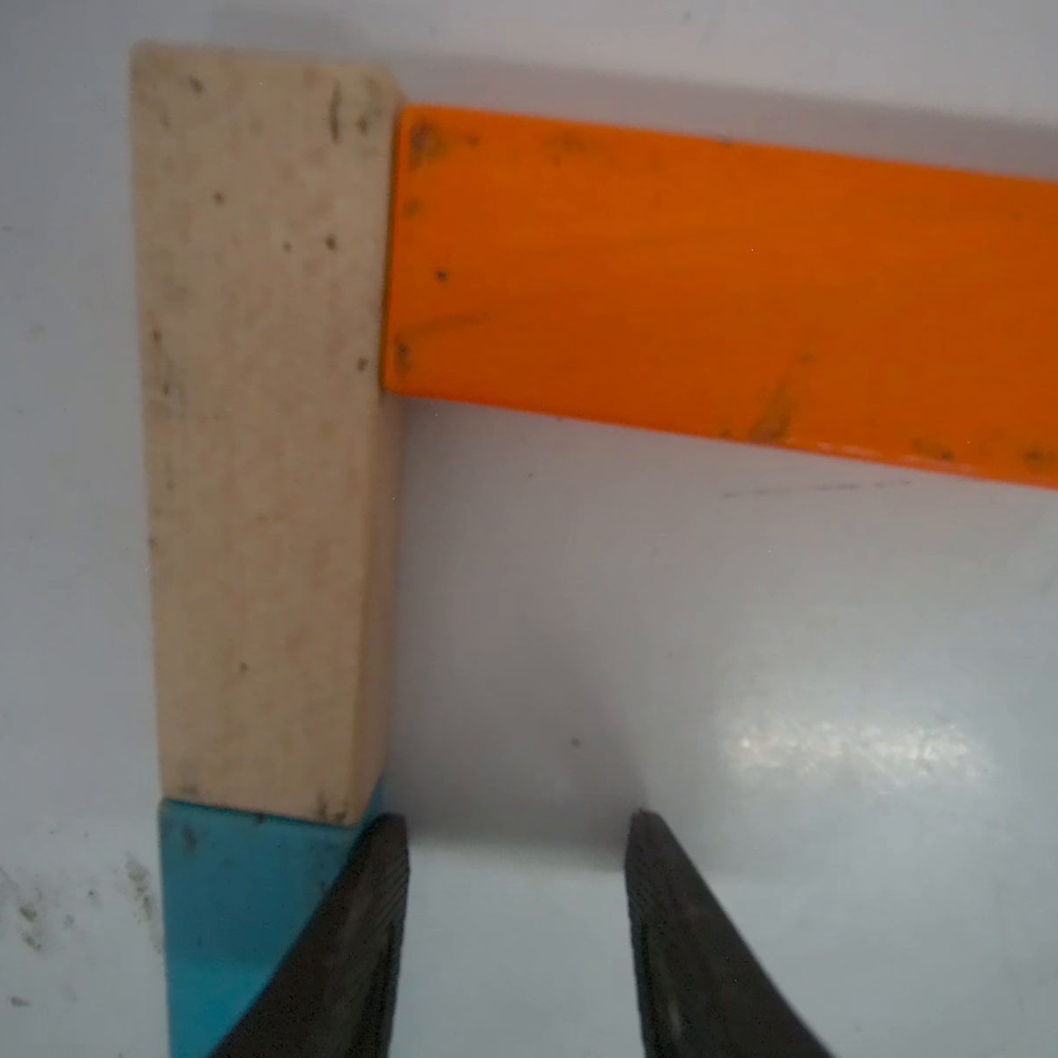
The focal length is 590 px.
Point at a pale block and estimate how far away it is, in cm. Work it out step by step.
Location: (263, 432)
Opposite edges: (266, 55), (266, 814)
Size in the image = 814 - 55 = 759 px
Real size: about 8.8 cm
Distance from the camera = focal length * real size / size in the image = 590 * 8.8 / 759 = 6.8 cm
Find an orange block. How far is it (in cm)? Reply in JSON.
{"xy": [815, 303], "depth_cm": 6.4}
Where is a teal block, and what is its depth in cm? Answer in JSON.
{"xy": [229, 906], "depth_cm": 8.8}
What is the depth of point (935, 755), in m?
0.089
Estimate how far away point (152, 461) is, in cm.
7.3
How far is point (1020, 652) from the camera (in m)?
0.084
